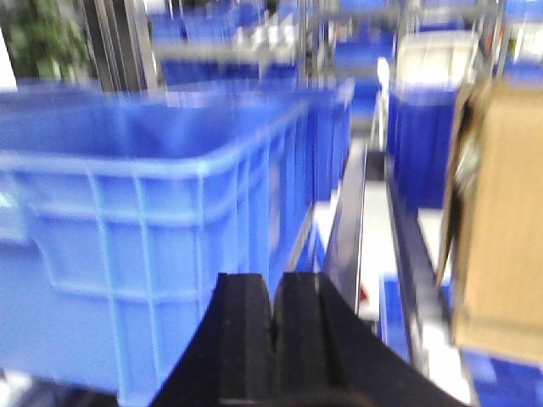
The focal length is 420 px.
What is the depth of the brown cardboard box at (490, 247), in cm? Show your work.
Real span ≈ 20.4 cm
Opposite edges: (490, 84), (490, 352)
Apparent span = 352 - 84 = 268 px
Distance from the camera = focal length * real span / apparent span = 420 * 20.4 / 268 = 32.0 cm
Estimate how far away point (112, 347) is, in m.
0.269
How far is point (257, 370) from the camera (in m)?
0.077
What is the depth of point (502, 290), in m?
0.306
